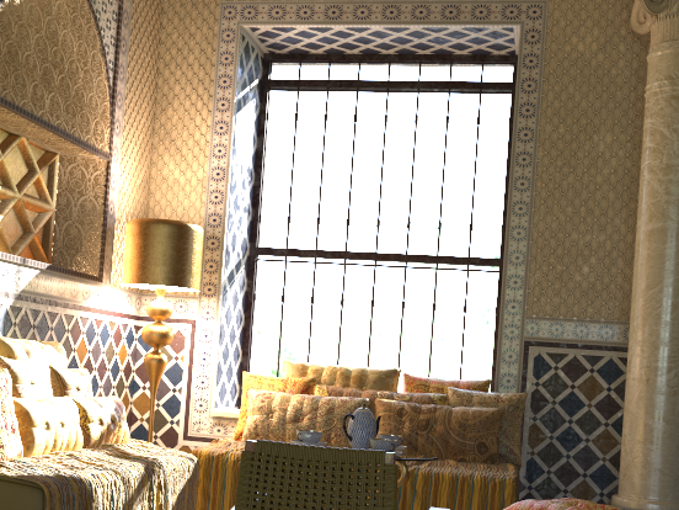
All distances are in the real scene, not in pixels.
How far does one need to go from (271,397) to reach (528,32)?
4.28 metres

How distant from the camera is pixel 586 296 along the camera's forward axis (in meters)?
10.4

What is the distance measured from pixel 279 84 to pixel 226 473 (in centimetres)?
470

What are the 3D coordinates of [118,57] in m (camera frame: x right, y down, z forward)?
(-2.08, -1.85, 10.40)

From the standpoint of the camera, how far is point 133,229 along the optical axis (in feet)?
33.4

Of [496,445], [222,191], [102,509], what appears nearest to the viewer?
[102,509]

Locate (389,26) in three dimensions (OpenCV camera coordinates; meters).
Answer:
(0.49, -2.25, 11.12)

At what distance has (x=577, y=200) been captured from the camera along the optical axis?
10.5 meters

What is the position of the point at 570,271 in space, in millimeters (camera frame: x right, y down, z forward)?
(2185, 167, 10461)

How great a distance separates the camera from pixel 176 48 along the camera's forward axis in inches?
451

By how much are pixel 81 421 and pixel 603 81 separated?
5.86m

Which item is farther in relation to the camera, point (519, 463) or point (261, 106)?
point (261, 106)

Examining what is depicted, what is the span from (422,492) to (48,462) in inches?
134

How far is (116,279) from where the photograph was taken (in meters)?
10.6

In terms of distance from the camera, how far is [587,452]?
10.2 meters

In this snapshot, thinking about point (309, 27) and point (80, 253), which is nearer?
point (80, 253)

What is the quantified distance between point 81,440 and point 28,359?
0.80m

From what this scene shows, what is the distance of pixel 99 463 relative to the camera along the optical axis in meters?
7.40

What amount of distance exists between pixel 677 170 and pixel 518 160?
65.3 inches

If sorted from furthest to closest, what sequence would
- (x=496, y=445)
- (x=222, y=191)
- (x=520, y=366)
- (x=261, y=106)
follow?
(x=261, y=106) → (x=222, y=191) → (x=520, y=366) → (x=496, y=445)

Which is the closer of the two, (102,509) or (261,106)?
(102,509)

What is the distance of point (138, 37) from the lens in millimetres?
10931

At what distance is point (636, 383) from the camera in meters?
9.42
